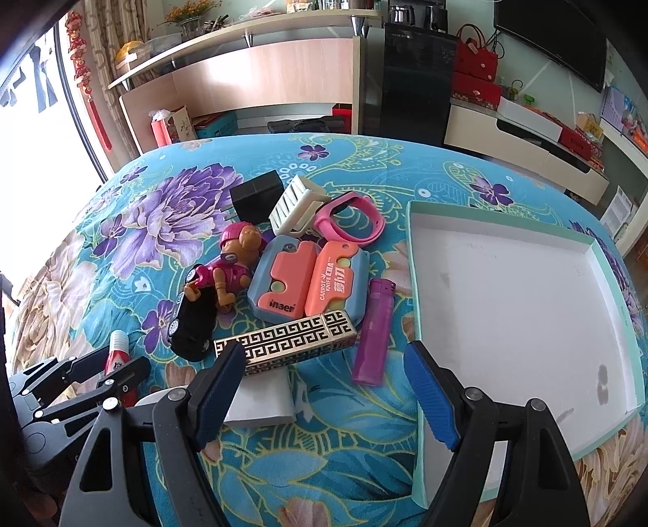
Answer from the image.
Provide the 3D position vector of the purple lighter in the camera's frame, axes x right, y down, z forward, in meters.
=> (0.037, 0.031, 0.164)
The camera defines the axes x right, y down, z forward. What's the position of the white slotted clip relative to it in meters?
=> (-0.024, -0.053, 0.196)
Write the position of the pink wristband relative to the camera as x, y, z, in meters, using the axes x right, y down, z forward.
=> (0.002, -0.044, 0.196)
